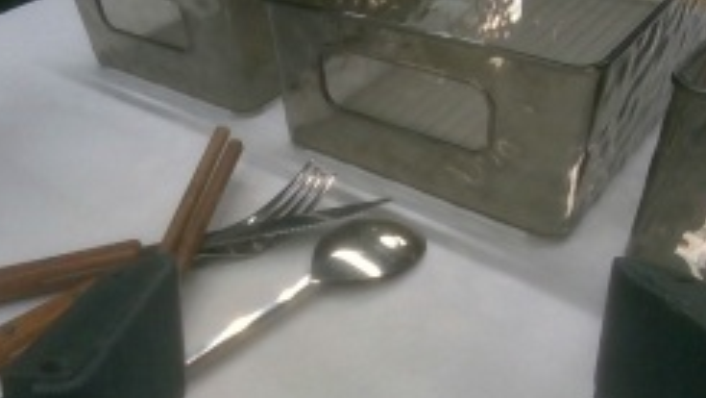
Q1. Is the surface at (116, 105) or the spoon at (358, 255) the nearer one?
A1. The spoon at (358, 255).

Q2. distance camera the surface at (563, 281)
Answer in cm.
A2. About 23.8 centimeters.

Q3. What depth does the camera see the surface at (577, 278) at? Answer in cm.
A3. About 23.9 centimeters.

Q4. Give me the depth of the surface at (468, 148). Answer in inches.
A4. About 10.1 inches.

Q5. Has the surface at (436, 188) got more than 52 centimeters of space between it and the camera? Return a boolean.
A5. False

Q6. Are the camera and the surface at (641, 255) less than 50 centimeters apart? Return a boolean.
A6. True

